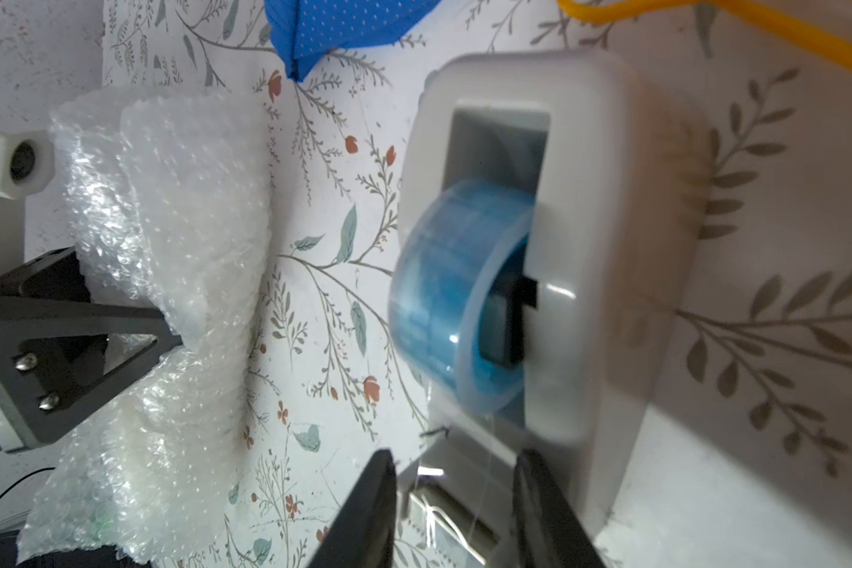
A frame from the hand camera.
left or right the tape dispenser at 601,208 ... right
